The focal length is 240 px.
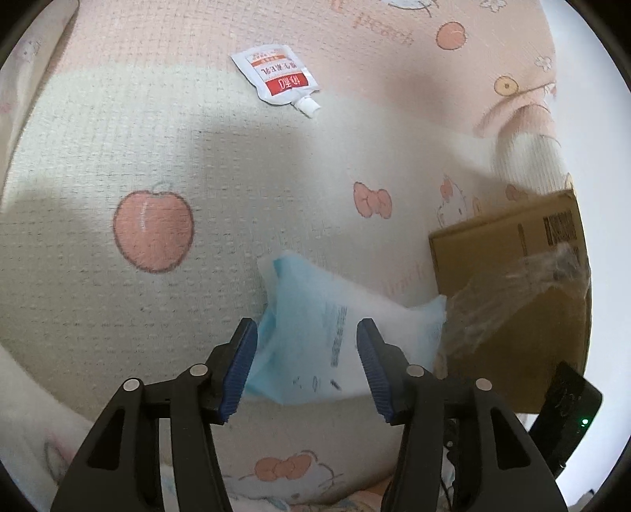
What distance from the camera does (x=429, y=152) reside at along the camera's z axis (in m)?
0.322

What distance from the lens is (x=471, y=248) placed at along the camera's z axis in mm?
229

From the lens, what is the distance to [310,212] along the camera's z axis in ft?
0.631

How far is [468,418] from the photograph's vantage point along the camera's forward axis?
4.9 cm

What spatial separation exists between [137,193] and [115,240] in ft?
0.112

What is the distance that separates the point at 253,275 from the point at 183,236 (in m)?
0.054

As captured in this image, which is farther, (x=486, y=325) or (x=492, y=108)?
(x=492, y=108)

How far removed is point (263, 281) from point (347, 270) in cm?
7.5

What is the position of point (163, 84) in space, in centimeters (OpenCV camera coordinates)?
(-12.4, -15.0, 13.4)

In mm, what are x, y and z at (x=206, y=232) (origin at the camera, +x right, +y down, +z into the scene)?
(-69, -19, 147)

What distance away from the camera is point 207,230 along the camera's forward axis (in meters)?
0.148

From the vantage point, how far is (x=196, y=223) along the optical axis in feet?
0.476

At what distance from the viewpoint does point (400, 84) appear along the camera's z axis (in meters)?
0.284

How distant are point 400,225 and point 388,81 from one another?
0.232 meters

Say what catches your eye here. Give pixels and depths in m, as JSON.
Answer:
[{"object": "patterned blanket", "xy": [118, 157], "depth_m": 0.117}, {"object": "brown cardboard box", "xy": [512, 276], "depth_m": 0.184}]

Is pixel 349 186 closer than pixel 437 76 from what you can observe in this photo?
Yes

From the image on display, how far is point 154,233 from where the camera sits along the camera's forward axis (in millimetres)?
129

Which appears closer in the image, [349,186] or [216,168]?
[216,168]
